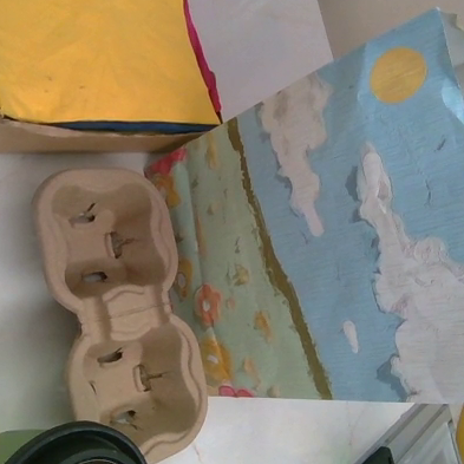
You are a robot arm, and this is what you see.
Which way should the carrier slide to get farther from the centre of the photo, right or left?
left
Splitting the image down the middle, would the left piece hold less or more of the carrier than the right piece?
more
